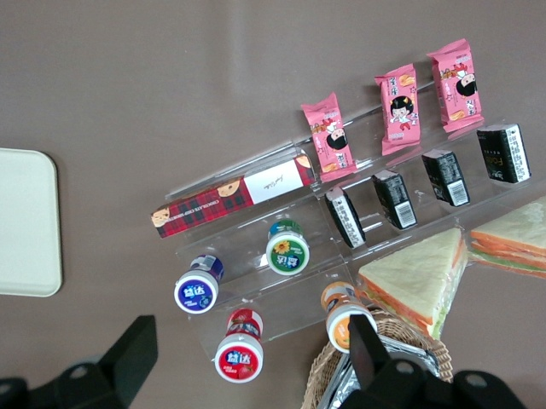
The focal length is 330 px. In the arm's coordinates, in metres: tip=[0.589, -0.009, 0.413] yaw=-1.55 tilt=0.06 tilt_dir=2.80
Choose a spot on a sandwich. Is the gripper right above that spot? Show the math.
Sandwich: at (412, 283)
Spot straight below the gripper: (277, 190)
Gap right in the picture ≈ 0.157 m
Gap up in the picture ≈ -0.078 m
Picture right, in the arm's axes = (cos(yaw), sin(yaw)) = (cos(-1.55), sin(-1.55)) = (0.021, -1.000)
Picture up, in the arm's axes = (-sin(yaw), cos(yaw)) = (1.000, 0.021)
Move = gap right * picture right + gap up * picture up = 0.157 * (0.021, -1.000) + (-0.078) * (1.000, 0.021) = (-0.075, -0.159) m
Target = tip + move = (0.589, -0.009) + (-0.075, -0.159) = (0.514, -0.168) m
Length of the move = sqrt((-0.075)^2 + (-0.159)^2) = 0.176 m
Lined up (within 0.02 m)? 0.176 >= 0.02, so no
